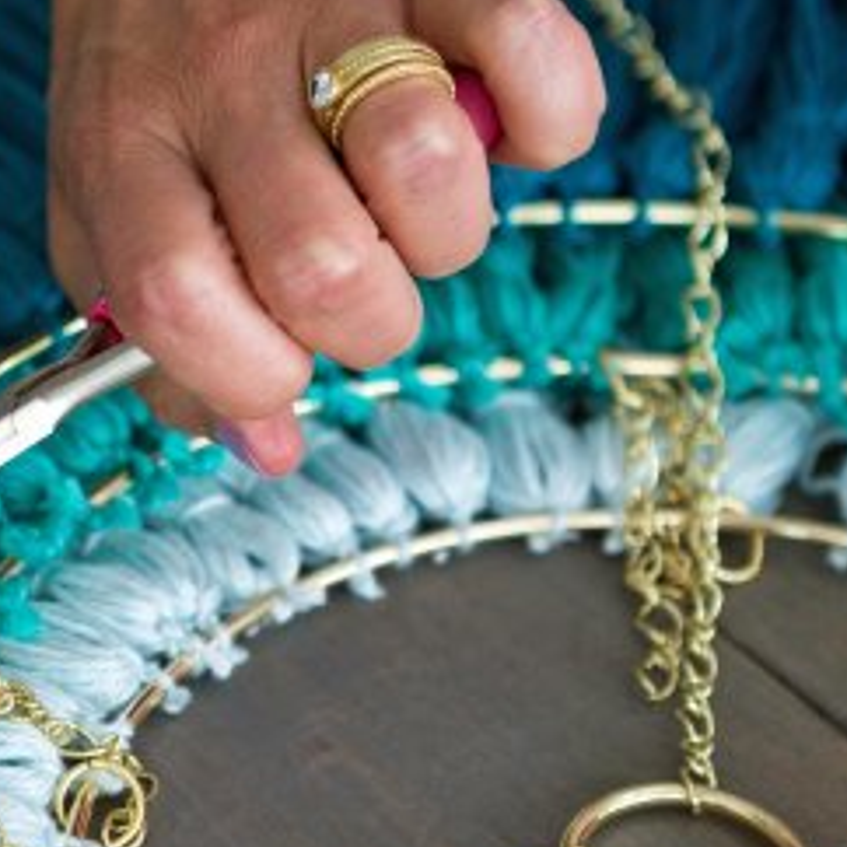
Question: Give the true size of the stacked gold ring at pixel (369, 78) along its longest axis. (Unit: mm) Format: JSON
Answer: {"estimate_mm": 23}

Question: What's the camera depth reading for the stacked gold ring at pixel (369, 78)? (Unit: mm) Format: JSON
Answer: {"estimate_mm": 684}

